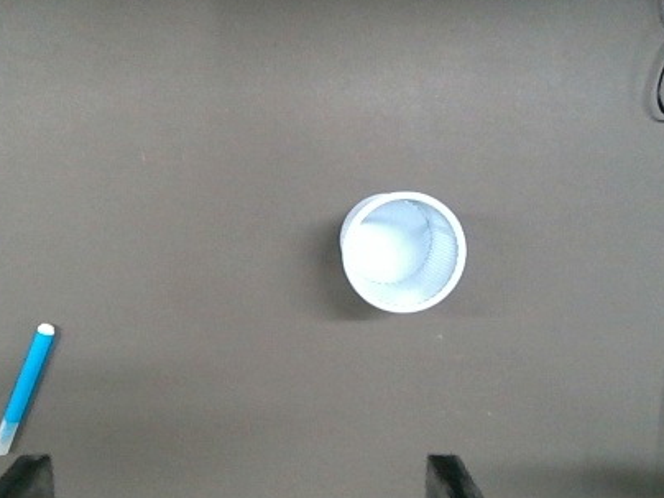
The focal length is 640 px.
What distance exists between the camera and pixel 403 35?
56.0 cm

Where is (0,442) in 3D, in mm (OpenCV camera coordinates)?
(-310, 182, 564)

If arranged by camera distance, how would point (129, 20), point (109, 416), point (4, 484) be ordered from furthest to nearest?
point (109, 416)
point (129, 20)
point (4, 484)

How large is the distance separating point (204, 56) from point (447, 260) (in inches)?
10.65

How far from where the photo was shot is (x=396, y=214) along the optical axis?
56.4cm

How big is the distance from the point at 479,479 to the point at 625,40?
1.360ft

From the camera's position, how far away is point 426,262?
1.831 ft

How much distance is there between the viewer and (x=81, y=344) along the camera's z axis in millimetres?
565

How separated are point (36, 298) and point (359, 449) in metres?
0.329

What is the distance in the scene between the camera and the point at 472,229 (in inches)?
22.96

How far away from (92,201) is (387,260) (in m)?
0.267

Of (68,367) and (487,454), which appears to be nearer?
(68,367)

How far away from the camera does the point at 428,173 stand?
57.4 centimetres

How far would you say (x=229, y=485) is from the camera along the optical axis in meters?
0.590

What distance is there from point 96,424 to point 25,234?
18.9cm

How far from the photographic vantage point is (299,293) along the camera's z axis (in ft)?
1.891

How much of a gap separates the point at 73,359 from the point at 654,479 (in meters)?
0.555

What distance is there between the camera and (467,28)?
56.4 cm

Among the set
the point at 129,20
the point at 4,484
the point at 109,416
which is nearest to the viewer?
the point at 4,484

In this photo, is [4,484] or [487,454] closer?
[4,484]

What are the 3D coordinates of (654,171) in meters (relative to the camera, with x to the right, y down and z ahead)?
(0.284, -0.068, 0.590)

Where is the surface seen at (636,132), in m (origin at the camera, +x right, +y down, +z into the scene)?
(0.266, -0.102, 0.585)

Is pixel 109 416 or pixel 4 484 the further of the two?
pixel 109 416
